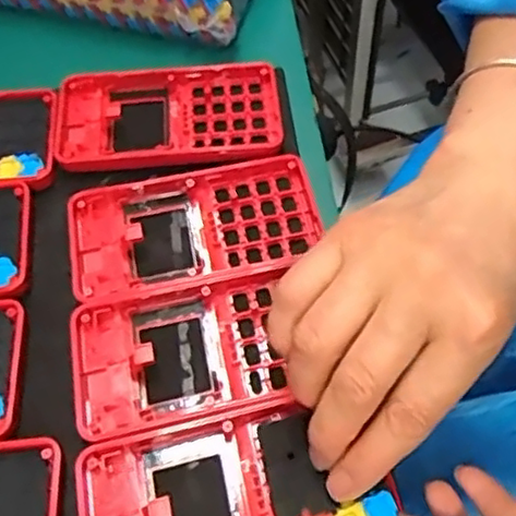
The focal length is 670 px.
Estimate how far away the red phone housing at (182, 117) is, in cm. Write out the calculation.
Endpoints: (55, 126), (282, 108)
Actual size ~ 12.9 cm
Apparent size = sqrt((282 - 55)**2 + (126 - 108)**2) = 228 px
Distance = focal length * actual size / apparent size = 670 * 12.9 / 228 = 37.9 cm
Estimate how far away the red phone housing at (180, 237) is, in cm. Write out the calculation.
Endpoints: (68, 250), (317, 207)
Actual size ~ 12.7 cm
Apparent size = sqrt((317 - 68)**2 + (250 - 207)**2) = 253 px
Distance = focal length * actual size / apparent size = 670 * 12.7 / 253 = 33.6 cm
